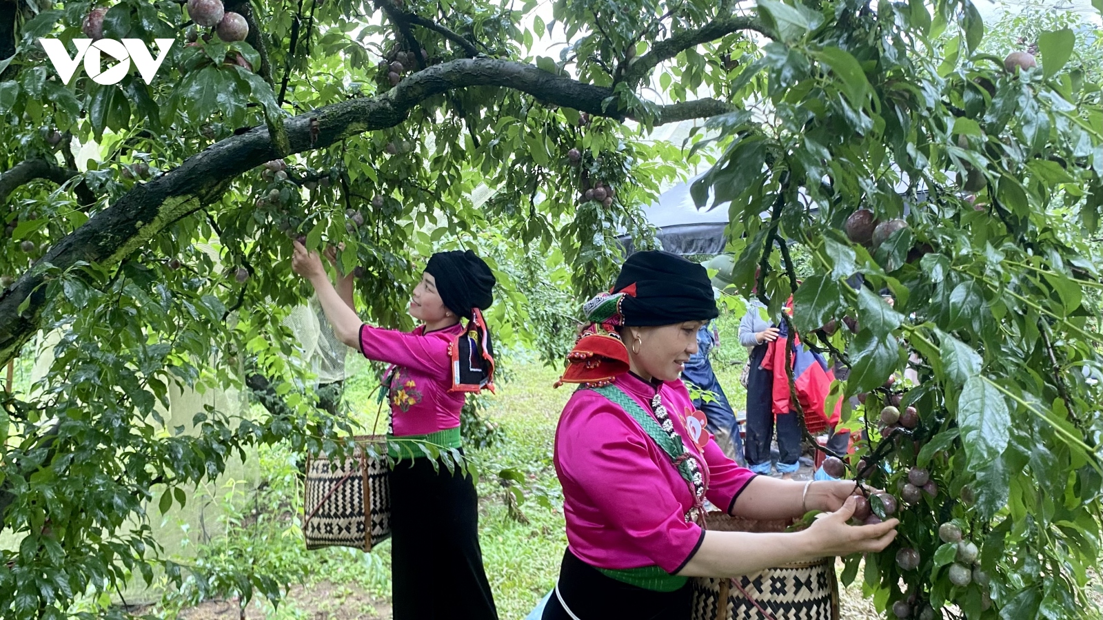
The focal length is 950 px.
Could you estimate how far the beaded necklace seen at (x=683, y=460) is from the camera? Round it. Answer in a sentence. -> From the viewpoint of this photo, the beaded necklace seen at (x=683, y=460) is 2.1 m away.
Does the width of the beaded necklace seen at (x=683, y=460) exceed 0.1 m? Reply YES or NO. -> NO.
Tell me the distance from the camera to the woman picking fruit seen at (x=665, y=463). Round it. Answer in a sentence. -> From the viewpoint of this photo, the woman picking fruit seen at (x=665, y=463) is 2.1 m away.
